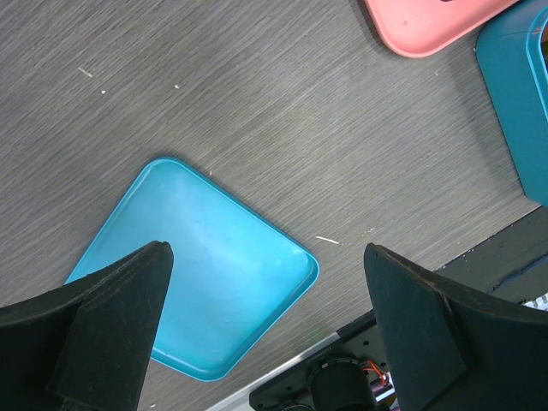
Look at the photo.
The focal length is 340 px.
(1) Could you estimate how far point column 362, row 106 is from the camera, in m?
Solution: 0.277 m
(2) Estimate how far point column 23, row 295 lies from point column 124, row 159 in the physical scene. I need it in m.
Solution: 0.169 m
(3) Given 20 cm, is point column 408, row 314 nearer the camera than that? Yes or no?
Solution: Yes
